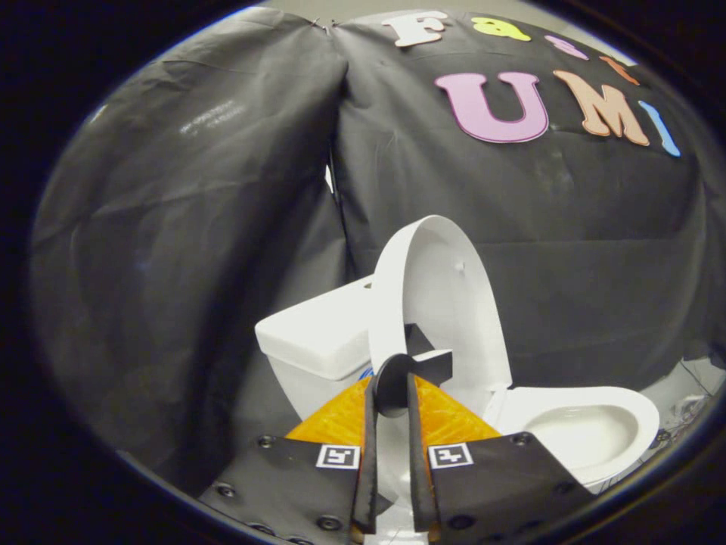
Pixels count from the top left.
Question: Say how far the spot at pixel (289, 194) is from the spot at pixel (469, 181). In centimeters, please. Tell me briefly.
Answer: About 44 centimetres.

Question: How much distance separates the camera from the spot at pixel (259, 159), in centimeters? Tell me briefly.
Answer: Approximately 40 centimetres.

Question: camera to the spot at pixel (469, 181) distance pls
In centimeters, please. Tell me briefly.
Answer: 56 centimetres.

